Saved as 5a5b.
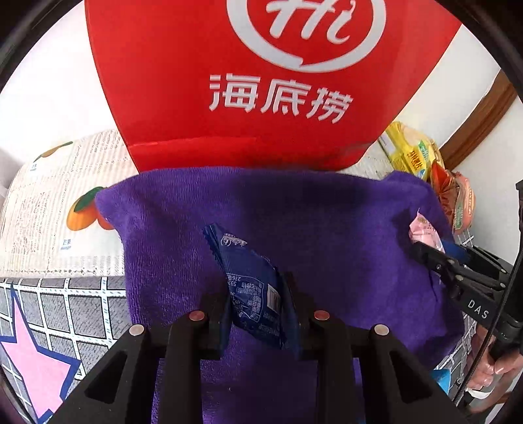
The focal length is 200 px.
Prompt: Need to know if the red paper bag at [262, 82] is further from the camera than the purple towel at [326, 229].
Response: Nope.

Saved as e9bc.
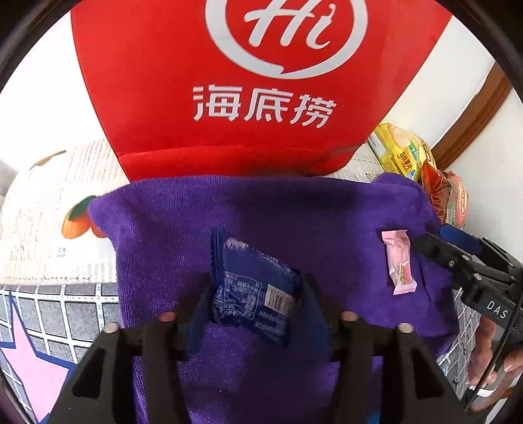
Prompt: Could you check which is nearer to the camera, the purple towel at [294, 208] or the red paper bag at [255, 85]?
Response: The red paper bag.

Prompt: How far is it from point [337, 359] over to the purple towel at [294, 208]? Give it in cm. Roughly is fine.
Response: ~12 cm.

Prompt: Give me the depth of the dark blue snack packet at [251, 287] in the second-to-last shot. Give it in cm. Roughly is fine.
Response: ~9 cm.

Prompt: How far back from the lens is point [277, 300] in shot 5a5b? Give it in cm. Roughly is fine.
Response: ~9 cm.

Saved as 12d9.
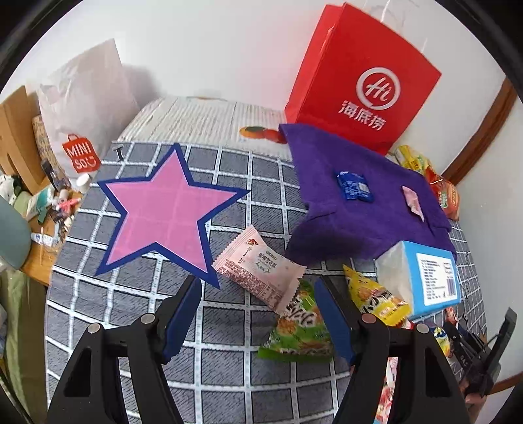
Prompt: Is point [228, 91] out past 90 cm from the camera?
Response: Nope.

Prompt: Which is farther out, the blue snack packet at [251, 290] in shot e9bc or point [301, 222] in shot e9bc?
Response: Point [301, 222] in shot e9bc.

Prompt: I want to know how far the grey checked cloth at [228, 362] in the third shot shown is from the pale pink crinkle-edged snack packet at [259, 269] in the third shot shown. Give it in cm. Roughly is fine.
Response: ~9 cm.

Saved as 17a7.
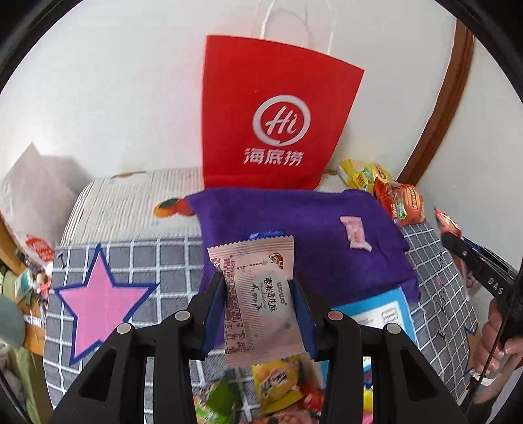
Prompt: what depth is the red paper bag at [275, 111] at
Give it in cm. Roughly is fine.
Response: ~24 cm.

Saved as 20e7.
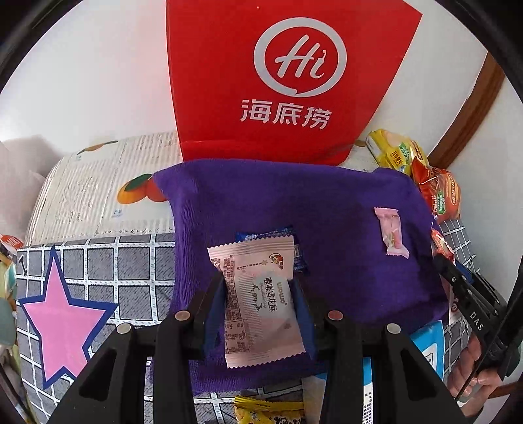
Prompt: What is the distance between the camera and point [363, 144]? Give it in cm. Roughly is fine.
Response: ~35 cm.

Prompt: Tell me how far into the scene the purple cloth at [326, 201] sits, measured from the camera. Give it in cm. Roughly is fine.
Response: ~23 cm.

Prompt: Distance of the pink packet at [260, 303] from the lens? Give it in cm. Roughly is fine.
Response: ~11 cm.

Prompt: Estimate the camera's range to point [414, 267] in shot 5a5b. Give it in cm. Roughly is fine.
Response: ~18 cm.

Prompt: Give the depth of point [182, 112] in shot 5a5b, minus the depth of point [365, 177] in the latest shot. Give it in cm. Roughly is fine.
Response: -13 cm.

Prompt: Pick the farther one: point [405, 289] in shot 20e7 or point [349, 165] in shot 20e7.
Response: Point [349, 165] in shot 20e7.

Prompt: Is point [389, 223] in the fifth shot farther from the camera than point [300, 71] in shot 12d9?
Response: Nope.

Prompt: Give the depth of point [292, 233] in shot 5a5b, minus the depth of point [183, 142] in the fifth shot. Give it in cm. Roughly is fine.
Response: -4 cm.

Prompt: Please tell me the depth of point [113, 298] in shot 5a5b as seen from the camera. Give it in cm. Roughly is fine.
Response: ~12 cm.

